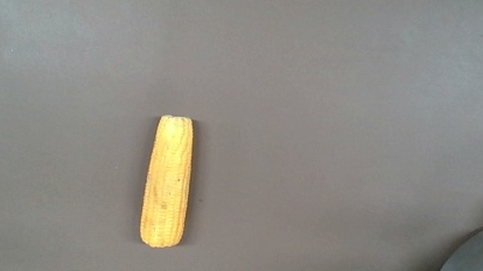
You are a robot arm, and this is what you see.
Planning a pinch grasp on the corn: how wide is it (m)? It's about 0.048 m across.
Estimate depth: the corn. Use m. I'd say 0.509 m.
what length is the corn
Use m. Roughly 0.150 m at its longest.
